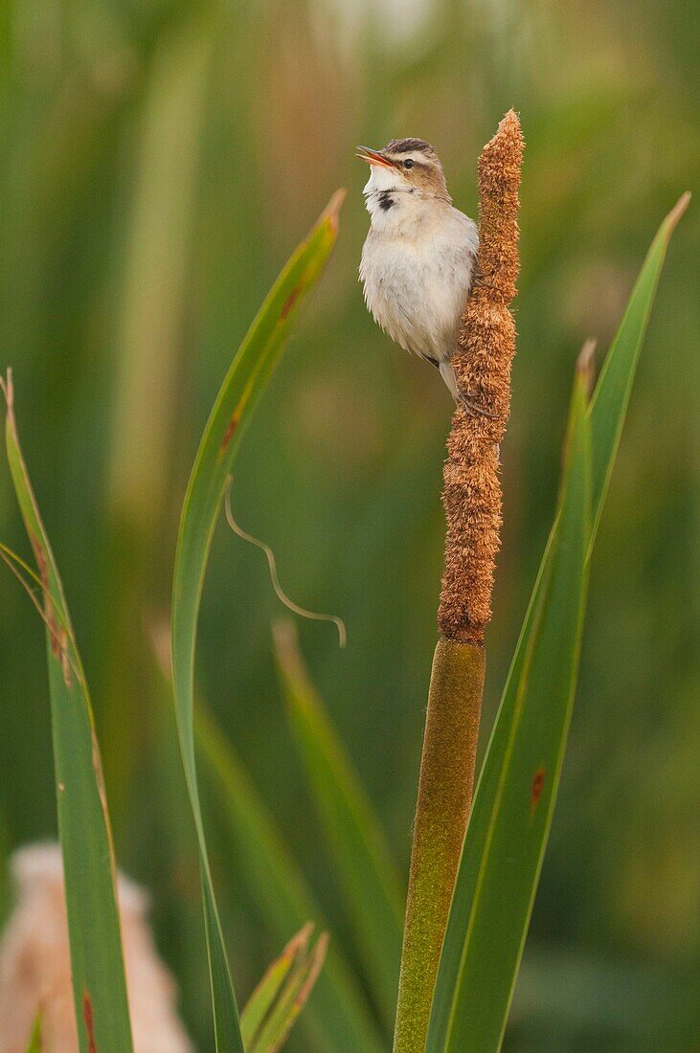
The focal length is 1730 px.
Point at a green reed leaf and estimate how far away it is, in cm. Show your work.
Location: (348, 828)
Endpoints: (282, 622), (392, 1023)
Size in the image = √((392 - 282)² + (1023 - 622)²) = 416 px
Physical size ≈ 16.0 cm
Distance = focal length × physical size / size in the image = 1730 × 16.0 / 416 = 66.5 cm
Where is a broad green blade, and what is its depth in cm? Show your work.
Location: (197, 548)
Endpoints: (215, 1041), (336, 193)
Size in the image = √((336 - 215)² + (1041 - 193)²) = 857 px
Physical size ≈ 22.9 cm
Distance = focal length × physical size / size in the image = 1730 × 22.9 / 857 = 46.2 cm
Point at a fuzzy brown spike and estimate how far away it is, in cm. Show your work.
Location: (488, 392)
Endpoints: (463, 638), (509, 111)
Size in the image = √((509 - 463)² + (638 - 111)²) = 529 px
Physical size ≈ 14.3 cm
Distance = focal length × physical size / size in the image = 1730 × 14.3 / 529 = 46.8 cm
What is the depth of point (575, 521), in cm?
43.5
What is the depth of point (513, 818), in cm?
44.3
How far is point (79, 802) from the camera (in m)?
0.491
